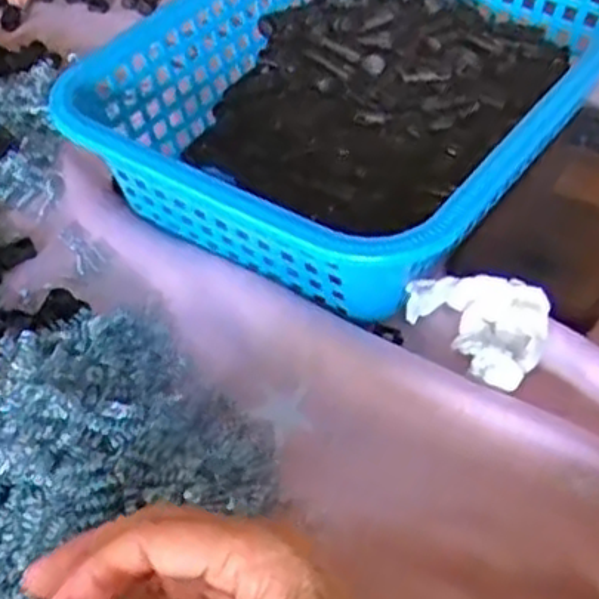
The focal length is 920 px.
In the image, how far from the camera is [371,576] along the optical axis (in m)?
0.356

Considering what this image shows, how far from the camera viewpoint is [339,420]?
407 millimetres

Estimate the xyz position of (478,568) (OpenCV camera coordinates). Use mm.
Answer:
(70, 105, 360)

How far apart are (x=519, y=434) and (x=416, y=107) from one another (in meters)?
0.200

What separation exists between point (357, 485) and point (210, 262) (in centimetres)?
14.6

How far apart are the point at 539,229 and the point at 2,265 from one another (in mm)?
276

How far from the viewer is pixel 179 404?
404 mm

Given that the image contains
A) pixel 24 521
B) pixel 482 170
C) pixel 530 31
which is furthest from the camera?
pixel 530 31

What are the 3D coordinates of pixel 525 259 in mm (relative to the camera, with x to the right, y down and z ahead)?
(111, -19, 461)

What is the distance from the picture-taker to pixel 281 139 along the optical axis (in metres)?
0.511

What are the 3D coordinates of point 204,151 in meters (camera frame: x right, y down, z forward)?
(-0.054, -0.084, 0.529)

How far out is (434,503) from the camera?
0.382 meters

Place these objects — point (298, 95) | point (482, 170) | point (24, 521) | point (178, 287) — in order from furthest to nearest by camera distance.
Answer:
point (298, 95) → point (178, 287) → point (482, 170) → point (24, 521)

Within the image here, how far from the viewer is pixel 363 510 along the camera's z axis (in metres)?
0.377

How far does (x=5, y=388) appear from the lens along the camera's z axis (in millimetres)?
385

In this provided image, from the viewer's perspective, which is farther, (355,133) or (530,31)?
(530,31)

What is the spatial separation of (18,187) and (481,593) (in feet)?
1.093

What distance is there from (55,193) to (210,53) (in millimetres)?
119

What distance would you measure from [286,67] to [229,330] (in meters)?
0.176

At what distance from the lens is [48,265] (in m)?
0.481

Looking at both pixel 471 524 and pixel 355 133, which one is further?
pixel 355 133

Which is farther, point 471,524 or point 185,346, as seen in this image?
point 185,346

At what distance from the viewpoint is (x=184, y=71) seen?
1.708 feet
